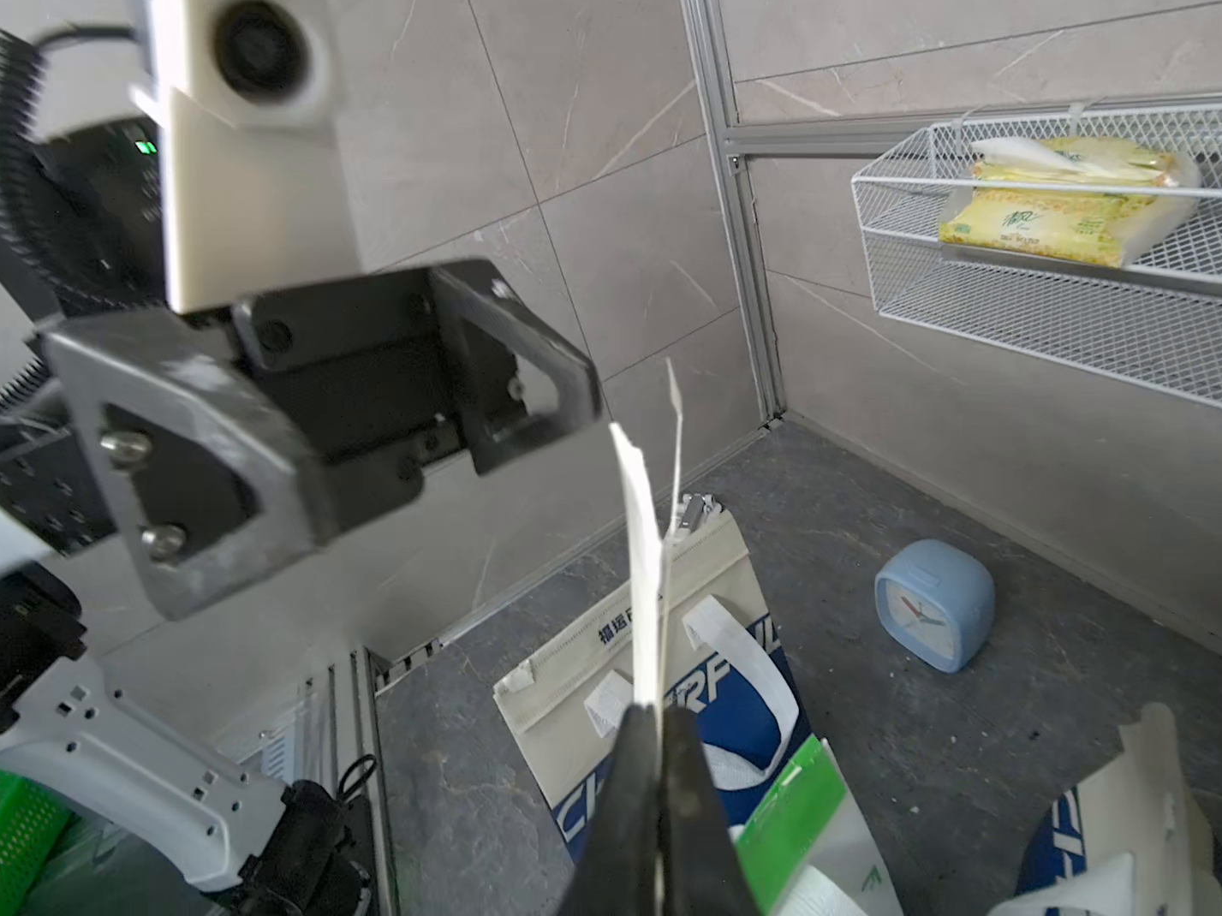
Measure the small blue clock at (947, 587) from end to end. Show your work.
Physical size ~ 11.3 cm
Edges: (902, 644), (972, 556)
Size in pixels = sqrt((972 - 902)**2 + (644 - 556)**2) = 112 px
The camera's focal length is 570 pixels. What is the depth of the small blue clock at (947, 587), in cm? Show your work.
Depth = focal length * physical size / size in pixels = 570 * 11.3 / 112 = 57.5 cm
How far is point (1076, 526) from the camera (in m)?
0.612
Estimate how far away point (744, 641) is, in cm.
41.7
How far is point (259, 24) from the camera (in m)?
0.144
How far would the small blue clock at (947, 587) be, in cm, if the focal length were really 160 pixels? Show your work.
Depth = focal length * physical size / size in pixels = 160 * 11.3 / 112 = 16.1 cm
